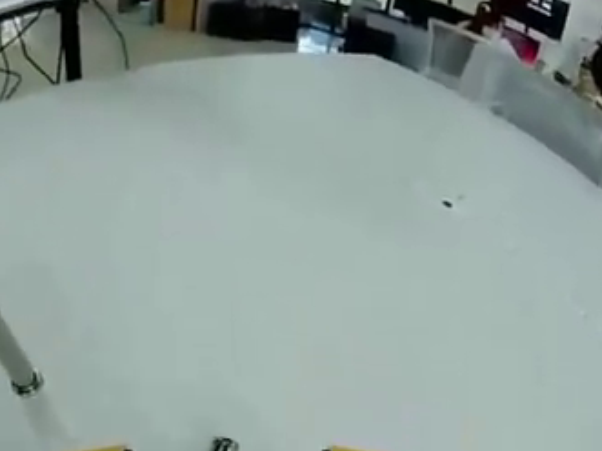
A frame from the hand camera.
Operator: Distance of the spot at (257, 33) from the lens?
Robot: About 3.905 metres.
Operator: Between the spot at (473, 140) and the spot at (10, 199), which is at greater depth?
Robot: The spot at (473, 140).
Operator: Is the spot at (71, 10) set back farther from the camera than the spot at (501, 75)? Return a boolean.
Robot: False
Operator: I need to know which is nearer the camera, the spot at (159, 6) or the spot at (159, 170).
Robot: The spot at (159, 170).
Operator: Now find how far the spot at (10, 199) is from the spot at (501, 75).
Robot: About 1.083 metres.
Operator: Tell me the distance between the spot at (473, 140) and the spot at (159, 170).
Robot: About 0.507 metres.
